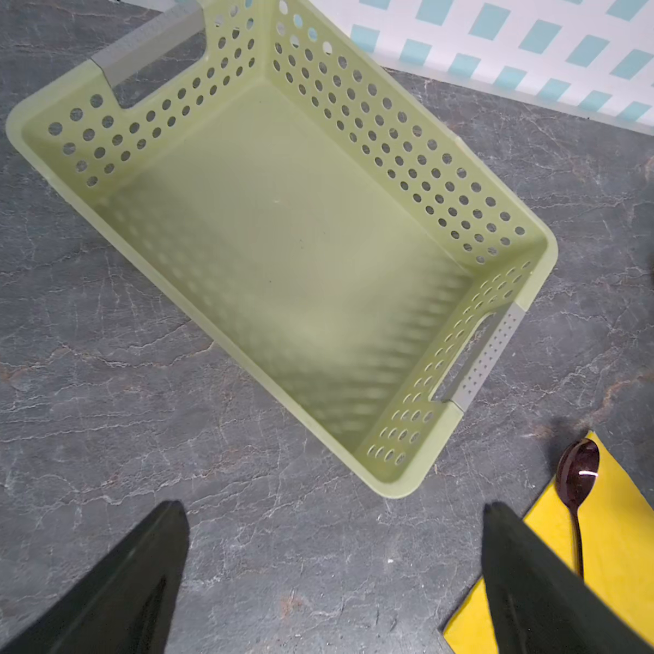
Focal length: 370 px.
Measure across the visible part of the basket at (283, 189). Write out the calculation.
True size: about 29.4 cm
Edges: (122, 38), (484, 378)
Size in pixels = sqrt((484 - 122)^2 + (378 - 38)^2) = 497 px
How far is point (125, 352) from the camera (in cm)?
26.0
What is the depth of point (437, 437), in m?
0.21
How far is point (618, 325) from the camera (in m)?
0.36
